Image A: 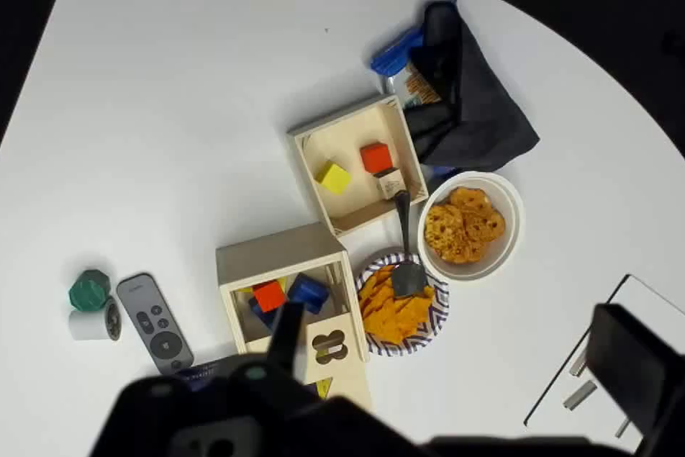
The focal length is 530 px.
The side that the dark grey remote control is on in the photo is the left.
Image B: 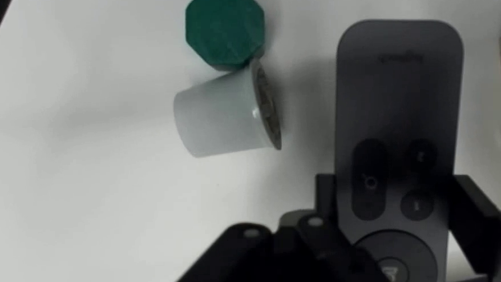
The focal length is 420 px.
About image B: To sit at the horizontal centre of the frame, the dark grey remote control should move left.
